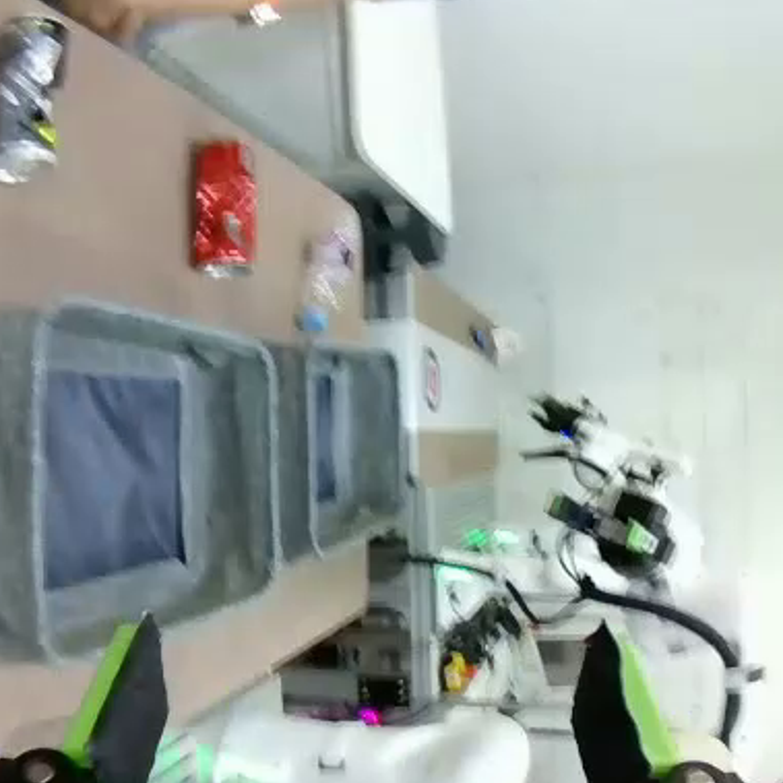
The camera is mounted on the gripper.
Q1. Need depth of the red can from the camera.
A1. 66.0 cm

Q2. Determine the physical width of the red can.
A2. 5.6 cm

